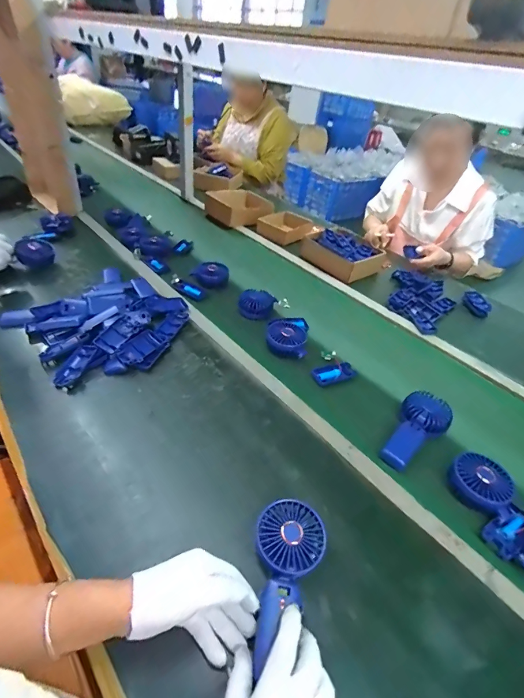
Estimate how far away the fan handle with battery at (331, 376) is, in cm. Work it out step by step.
Endpoints: (313, 380), (353, 369)
Physical span ≈ 8.7 cm
Apparent span = sqrt((353 - 313)^2 + (380 - 369)^2) = 41 px
Focal length ≈ 350 px
Distance from the camera = focal length * physical span / apparent span = 350 * 8.7 / 41 = 74.3 cm
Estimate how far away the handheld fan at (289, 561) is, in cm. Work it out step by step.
Endpoints: (263, 510), (258, 679)
Physical span ≈ 20.1 cm
Apparent span = sqrt((263 - 258)^2 + (679 - 510)^2) = 169 px
Distance from the camera = focal length * physical span / apparent span = 350 * 20.1 / 169 = 41.6 cm
